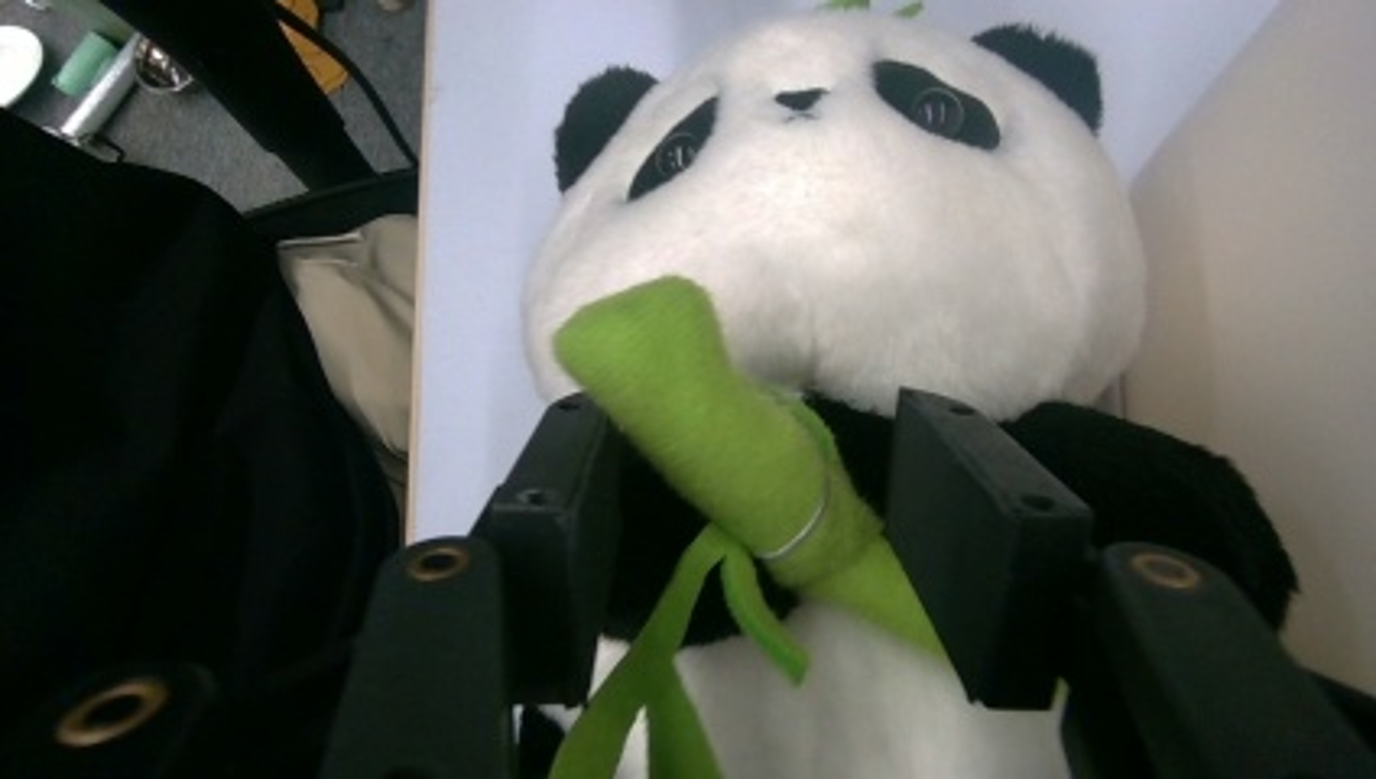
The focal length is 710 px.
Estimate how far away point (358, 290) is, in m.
0.359
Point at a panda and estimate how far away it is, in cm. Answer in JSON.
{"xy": [858, 173], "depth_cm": 11.6}
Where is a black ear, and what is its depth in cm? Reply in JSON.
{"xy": [605, 102], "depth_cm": 17.7}
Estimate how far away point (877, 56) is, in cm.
13.7
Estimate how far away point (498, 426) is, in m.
0.242
